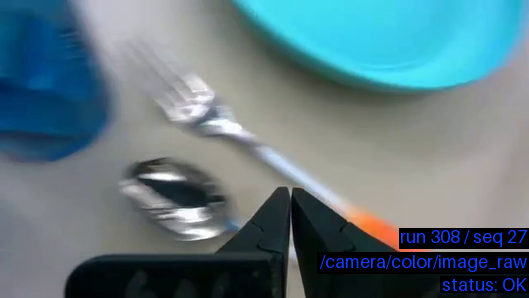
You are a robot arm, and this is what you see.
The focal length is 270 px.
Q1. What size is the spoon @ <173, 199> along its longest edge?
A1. Probably 2.2 inches.

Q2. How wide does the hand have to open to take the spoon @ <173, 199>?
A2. About 1.3 inches.

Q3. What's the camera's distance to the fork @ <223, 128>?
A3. Roughly 5.9 inches.

